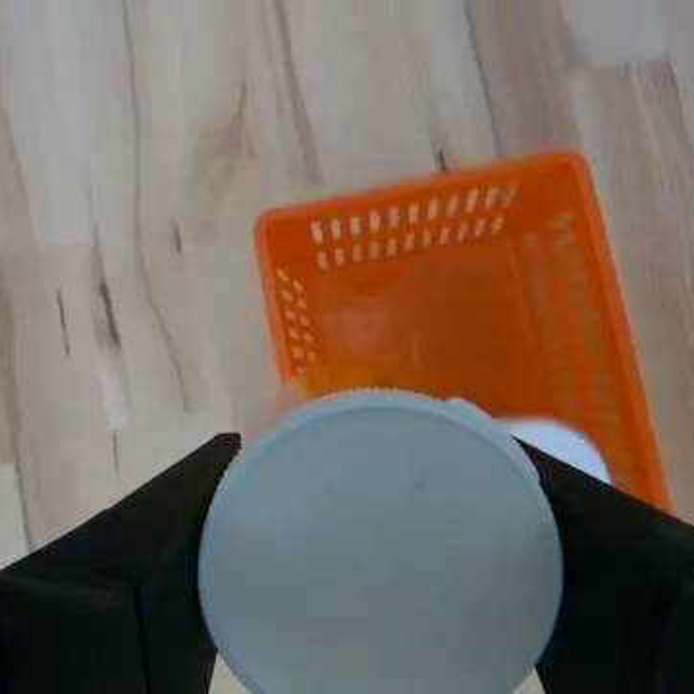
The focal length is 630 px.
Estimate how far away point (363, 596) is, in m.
0.077
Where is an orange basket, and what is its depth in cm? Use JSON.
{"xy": [442, 290], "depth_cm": 25.8}
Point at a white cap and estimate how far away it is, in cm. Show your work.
Location: (380, 565)
Edges: (203, 542), (558, 542)
Size in pixels = 558 − 203 = 355 px
Actual size ≈ 4.3 cm
Distance from the camera = focal length × actual size / size in pixels = 630 × 4.3 / 355 = 7.6 cm
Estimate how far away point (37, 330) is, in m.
0.271
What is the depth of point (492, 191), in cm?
21.7
